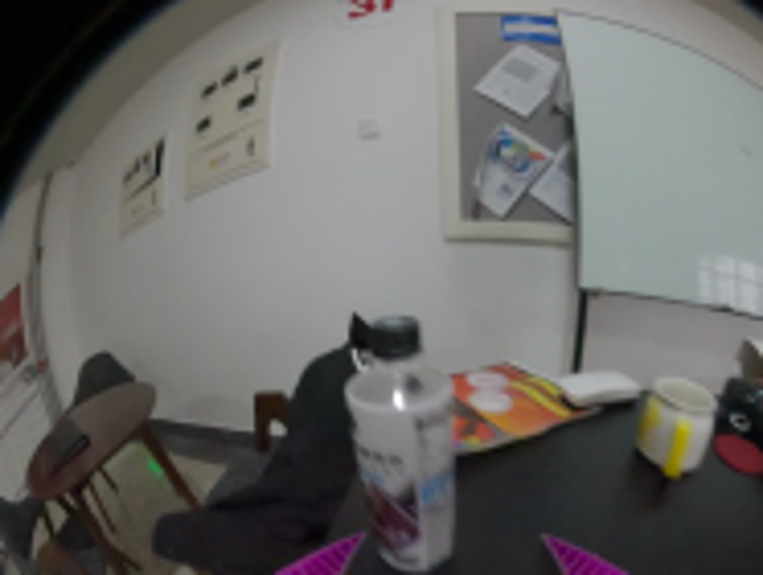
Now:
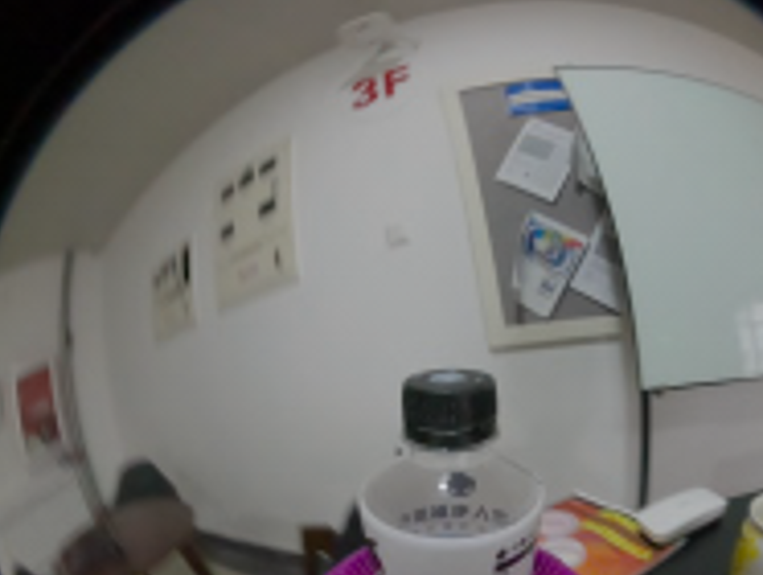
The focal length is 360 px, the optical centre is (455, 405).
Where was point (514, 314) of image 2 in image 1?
[471, 209]
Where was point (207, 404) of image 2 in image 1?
[166, 290]
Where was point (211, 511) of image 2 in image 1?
[165, 398]
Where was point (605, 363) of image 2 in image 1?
[550, 264]
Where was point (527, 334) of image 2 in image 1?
[480, 229]
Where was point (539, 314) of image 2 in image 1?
[495, 212]
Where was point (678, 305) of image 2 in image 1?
[624, 224]
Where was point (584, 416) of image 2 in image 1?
[526, 311]
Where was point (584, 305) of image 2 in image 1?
[539, 212]
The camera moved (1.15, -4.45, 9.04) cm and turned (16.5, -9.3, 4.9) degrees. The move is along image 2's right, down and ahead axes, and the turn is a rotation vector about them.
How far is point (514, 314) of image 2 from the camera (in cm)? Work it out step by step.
Same point in image 1: (471, 209)
Lens distortion: too large to triangulate
Depth by eye ≈ 110.3 cm
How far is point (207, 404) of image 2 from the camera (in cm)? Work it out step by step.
Same point in image 1: (166, 290)
Lens distortion: too large to triangulate
Depth by eye ≈ 157.2 cm
